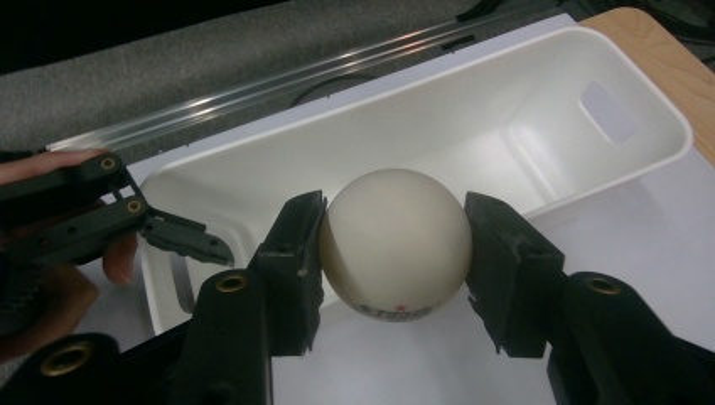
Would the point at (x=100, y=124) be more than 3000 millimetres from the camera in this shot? No
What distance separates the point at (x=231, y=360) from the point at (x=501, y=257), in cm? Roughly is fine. Estimated: 5 centimetres.
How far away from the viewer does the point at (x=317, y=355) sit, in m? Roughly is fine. Depth: 0.24 metres.
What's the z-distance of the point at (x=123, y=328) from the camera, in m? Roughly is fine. 0.25 metres from the camera.
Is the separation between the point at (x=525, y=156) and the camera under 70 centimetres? Yes
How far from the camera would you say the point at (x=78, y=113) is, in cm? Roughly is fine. Its depth is about 124 centimetres.
